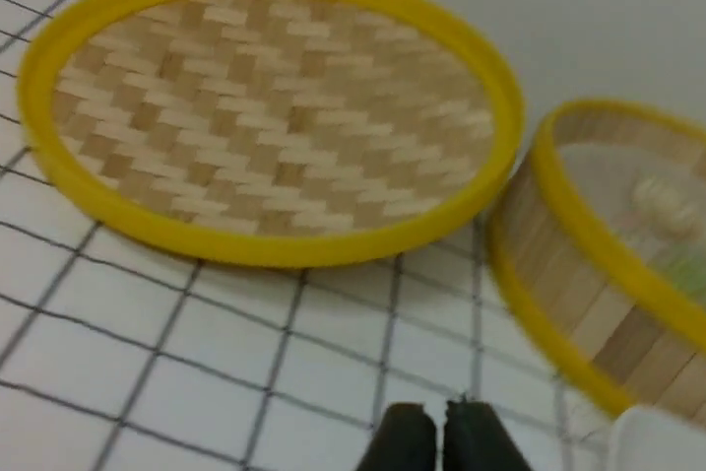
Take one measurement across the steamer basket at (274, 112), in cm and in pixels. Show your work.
Real size ≈ 24.8 cm
Opposite edges: (23, 115), (520, 115)
Size in the image = 520 - 23 = 497 px
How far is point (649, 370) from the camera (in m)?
0.430
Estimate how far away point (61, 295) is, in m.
0.352
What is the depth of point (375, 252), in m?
0.397
